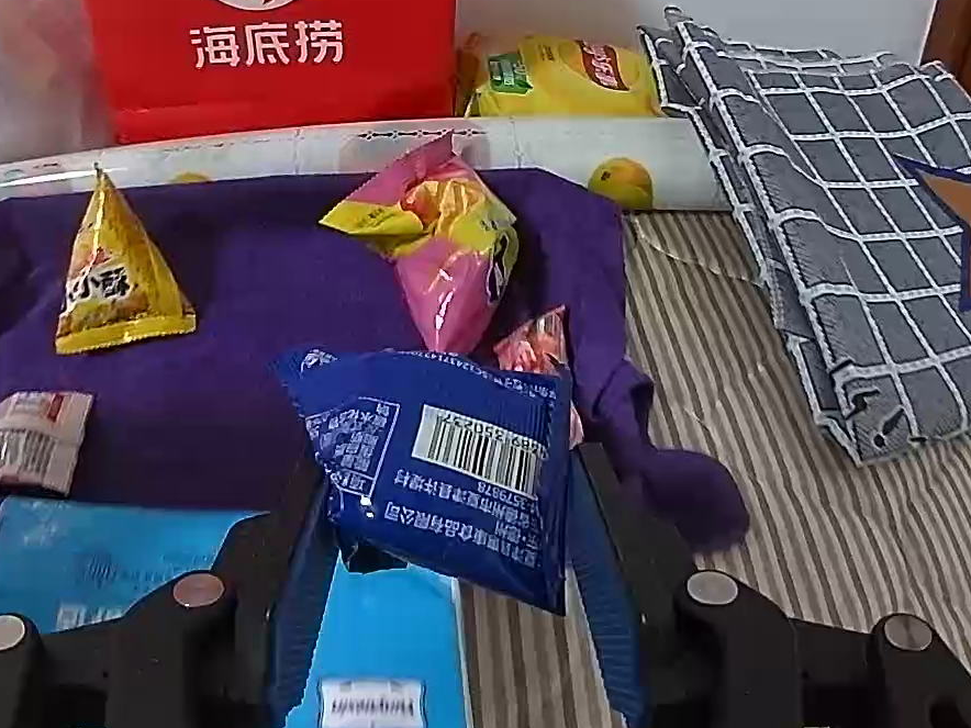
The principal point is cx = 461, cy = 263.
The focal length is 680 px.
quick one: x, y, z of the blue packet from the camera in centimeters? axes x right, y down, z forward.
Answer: (-0.2, 2.6, 10.5)
